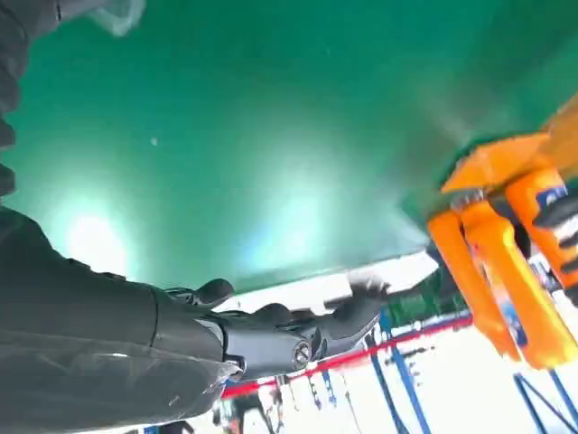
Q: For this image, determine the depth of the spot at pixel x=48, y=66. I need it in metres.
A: Roughly 0.258 metres.
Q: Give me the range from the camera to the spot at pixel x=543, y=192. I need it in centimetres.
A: It's about 67.0 centimetres away.
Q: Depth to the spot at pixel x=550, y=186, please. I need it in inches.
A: About 26.4 inches.
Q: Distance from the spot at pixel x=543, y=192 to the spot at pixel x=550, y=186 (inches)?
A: Just about 0.6 inches.
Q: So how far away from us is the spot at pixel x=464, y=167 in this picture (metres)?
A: The camera is 0.576 metres from the spot at pixel x=464, y=167.
